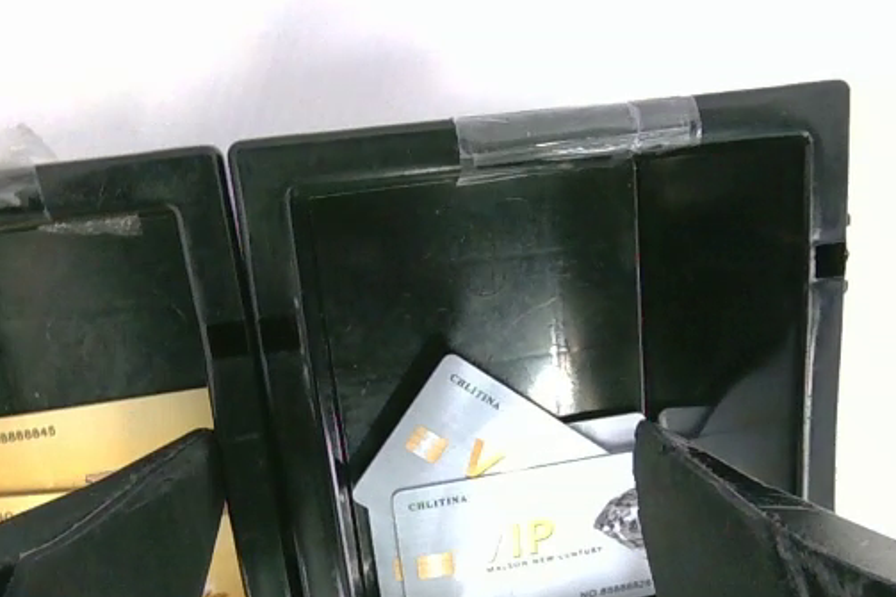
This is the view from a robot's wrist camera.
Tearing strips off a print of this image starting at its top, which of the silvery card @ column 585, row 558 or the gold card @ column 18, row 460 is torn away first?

The gold card

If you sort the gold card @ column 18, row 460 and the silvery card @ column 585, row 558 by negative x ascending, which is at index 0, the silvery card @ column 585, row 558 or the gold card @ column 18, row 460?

The silvery card

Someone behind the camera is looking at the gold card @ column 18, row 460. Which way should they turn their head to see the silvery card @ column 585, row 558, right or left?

Right

